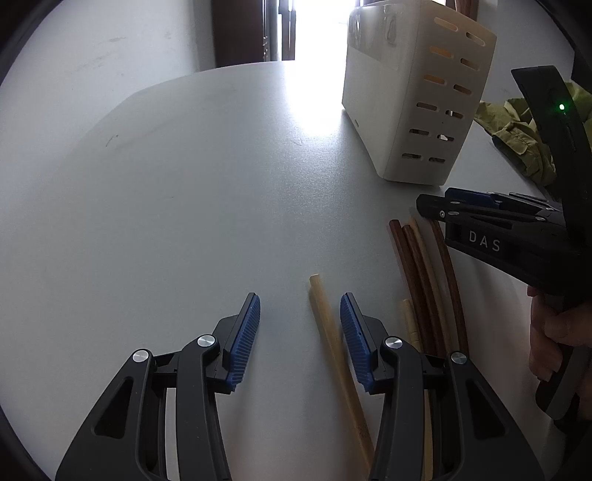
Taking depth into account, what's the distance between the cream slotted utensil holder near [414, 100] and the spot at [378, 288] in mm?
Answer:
142
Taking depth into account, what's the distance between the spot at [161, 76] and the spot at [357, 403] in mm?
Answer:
1321
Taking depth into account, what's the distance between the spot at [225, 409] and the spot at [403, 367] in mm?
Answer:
95
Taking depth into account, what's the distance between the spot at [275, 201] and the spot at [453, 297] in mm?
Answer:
156
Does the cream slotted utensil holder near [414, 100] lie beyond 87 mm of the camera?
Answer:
yes
